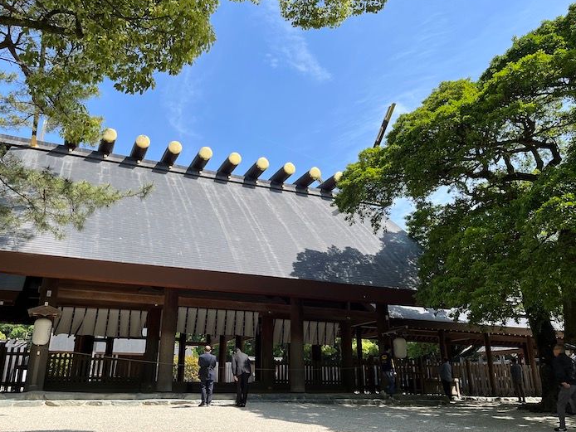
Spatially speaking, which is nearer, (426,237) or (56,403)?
(56,403)

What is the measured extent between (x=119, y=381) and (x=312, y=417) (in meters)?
5.32

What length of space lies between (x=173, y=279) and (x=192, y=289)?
57.3 inches

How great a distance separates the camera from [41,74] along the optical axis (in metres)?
5.02

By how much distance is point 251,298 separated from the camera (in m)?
12.7

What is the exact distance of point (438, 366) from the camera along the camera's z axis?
47.1 ft

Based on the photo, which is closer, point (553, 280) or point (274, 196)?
point (553, 280)

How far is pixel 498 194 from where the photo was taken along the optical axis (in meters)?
10.0

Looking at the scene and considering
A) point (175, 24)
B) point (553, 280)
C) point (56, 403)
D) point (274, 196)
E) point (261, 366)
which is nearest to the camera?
point (175, 24)

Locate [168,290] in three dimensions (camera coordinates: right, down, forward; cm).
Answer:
(-285, 179, 1081)

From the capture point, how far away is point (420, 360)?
14.0m

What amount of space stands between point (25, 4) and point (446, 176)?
27.5 ft

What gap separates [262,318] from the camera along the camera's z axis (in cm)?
1343

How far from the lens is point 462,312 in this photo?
9.88 m

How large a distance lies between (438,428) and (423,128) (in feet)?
18.8

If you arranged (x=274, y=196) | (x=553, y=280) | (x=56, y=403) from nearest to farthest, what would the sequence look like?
1. (x=553, y=280)
2. (x=56, y=403)
3. (x=274, y=196)

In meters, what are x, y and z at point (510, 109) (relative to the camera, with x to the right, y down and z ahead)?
(3.96, -1.90, 8.26)

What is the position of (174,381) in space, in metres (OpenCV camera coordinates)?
(-3.00, 4.38, 11.96)

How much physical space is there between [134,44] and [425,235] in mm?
9190

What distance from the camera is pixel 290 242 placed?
13.1 meters

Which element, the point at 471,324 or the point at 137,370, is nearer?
the point at 471,324

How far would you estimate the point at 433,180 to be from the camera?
9981 millimetres

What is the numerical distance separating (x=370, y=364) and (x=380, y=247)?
3647mm
